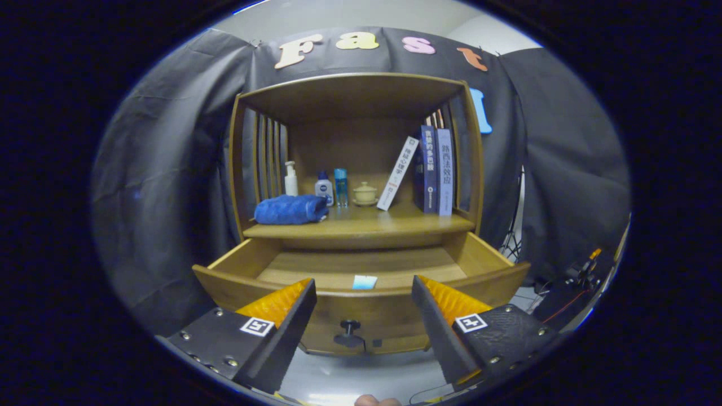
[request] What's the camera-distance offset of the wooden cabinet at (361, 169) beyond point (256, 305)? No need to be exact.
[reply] 59 cm
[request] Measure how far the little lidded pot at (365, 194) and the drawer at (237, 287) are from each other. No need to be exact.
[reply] 47 cm
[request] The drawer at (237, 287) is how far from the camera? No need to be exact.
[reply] 17 cm
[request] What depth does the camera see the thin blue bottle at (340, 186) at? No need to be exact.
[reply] 60 cm
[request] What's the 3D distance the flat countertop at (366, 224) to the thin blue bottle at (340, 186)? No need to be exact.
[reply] 24 cm
